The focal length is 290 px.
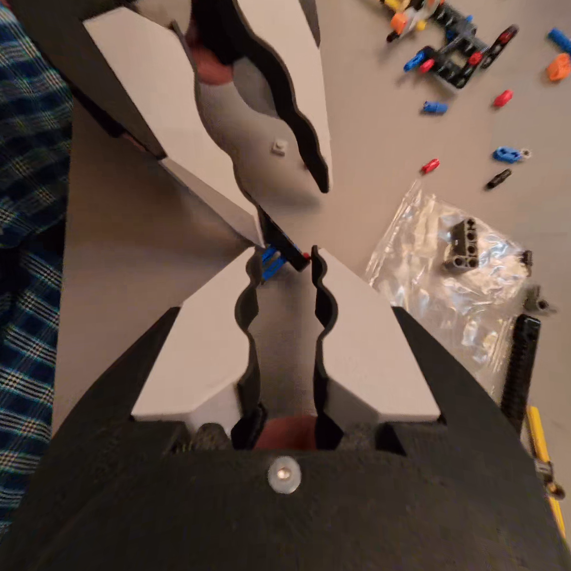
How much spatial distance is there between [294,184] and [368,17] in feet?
0.474

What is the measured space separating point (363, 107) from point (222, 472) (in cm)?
21.4

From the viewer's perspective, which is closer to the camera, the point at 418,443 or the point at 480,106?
the point at 418,443

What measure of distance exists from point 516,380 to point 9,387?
0.288 metres

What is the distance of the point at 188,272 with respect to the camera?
163 mm

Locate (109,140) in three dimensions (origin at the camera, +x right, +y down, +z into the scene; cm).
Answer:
(-10.9, -9.0, 17.5)

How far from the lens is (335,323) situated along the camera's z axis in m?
0.087

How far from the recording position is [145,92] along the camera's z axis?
95mm

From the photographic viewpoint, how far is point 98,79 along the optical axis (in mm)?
88

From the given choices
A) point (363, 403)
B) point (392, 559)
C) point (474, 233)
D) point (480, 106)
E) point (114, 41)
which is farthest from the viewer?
point (480, 106)

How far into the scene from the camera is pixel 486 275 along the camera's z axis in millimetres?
168

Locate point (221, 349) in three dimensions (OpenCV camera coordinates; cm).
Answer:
(-1.7, 1.7, 7.9)

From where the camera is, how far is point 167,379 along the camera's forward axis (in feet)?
0.232

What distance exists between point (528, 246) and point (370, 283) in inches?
4.02

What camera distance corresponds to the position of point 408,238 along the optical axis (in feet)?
0.561

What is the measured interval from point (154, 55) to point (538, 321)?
217 millimetres

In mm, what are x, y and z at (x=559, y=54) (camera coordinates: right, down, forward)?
(199, -168, 200)

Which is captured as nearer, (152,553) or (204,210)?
(152,553)

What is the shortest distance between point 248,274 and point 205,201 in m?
0.042

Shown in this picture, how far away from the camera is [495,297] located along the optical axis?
16.6 cm

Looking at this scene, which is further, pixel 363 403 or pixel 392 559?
pixel 363 403

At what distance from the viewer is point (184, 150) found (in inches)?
4.24

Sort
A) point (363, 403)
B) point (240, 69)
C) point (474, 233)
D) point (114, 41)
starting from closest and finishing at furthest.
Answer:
point (363, 403) < point (114, 41) < point (240, 69) < point (474, 233)
